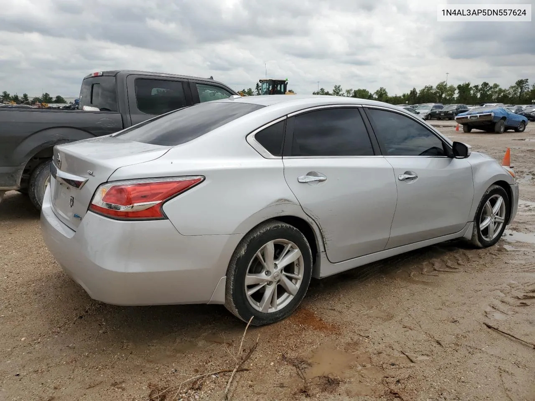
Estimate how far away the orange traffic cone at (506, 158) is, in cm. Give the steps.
Edge pixels: (507, 147), (507, 166)
Actual size ≈ 36.2 cm
Size in the image = 166 − 147 = 19 px
Focal length ≈ 450 px
Depth = focal length × actual size / size in the image = 450 × 36.2 / 19 = 857.4 cm
